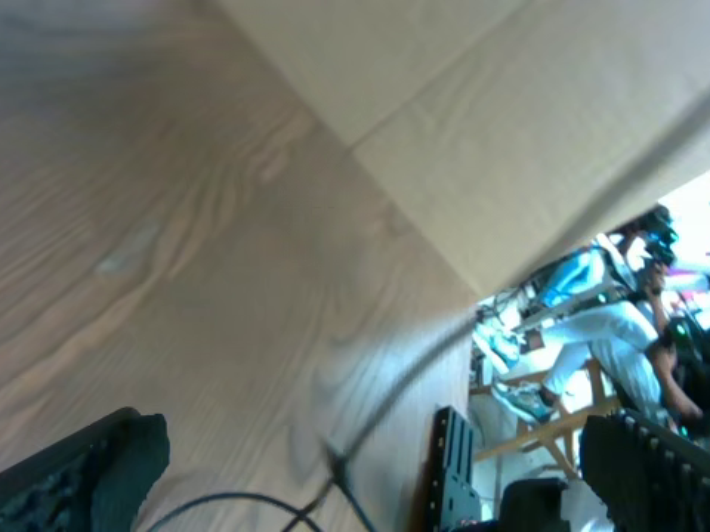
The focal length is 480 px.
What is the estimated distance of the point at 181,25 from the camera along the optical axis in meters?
0.692

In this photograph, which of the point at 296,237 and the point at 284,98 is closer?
the point at 296,237

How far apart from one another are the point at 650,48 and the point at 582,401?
5.961 ft

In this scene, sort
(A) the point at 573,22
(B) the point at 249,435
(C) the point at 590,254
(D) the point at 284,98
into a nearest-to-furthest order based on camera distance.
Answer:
(B) the point at 249,435, (A) the point at 573,22, (D) the point at 284,98, (C) the point at 590,254

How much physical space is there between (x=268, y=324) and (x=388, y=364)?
198 mm

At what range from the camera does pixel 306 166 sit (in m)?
0.753

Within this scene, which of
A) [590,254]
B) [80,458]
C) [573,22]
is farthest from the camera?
[590,254]

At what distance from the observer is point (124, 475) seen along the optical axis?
92 millimetres

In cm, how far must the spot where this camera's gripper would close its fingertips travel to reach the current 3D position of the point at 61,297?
37.0

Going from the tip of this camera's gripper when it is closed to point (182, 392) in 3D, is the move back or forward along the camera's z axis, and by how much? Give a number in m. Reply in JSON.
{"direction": "forward", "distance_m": 0.322}

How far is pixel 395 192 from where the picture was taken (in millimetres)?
908

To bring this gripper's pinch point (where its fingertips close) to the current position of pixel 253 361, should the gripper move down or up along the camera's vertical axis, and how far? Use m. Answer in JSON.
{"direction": "down", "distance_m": 0.062}

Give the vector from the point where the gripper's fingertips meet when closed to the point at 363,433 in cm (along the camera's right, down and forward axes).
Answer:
(0.6, 15.9, 45.7)

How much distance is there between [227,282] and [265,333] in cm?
6.7

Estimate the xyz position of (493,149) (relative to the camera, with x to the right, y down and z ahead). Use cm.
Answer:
(24.0, -20.1, 82.1)

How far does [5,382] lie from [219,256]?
0.767 ft

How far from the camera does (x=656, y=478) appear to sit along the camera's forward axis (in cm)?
7.8

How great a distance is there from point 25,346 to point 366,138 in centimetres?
64.5

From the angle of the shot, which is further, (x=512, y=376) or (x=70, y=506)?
(x=512, y=376)

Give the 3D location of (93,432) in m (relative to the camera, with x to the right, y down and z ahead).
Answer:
(-0.045, 0.028, 0.084)

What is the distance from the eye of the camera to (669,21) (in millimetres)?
661

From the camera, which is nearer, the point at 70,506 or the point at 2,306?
the point at 70,506

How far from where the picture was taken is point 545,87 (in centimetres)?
75.1

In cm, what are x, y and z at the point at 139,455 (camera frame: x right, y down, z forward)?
(-4.3, 3.8, 9.8)

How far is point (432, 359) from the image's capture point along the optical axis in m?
0.741

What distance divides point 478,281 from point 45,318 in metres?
0.766

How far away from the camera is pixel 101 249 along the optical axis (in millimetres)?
429
